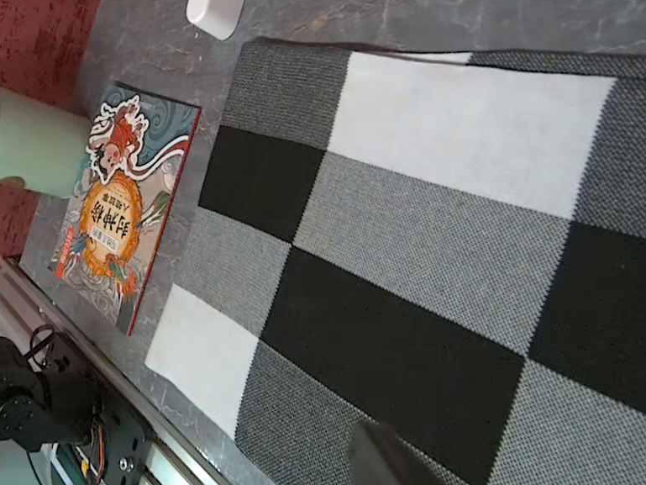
| the spot at (x=147, y=461) depth (from camera) | 53.7 cm |
| range to the spot at (x=300, y=168) | 47.7 cm |
| the spot at (x=618, y=252) depth from viewpoint | 36.0 cm |
| camera-to-spot at (x=619, y=43) distance | 37.5 cm |
| spatial distance the spot at (x=612, y=356) to the spot at (x=333, y=263) | 16.3 cm |
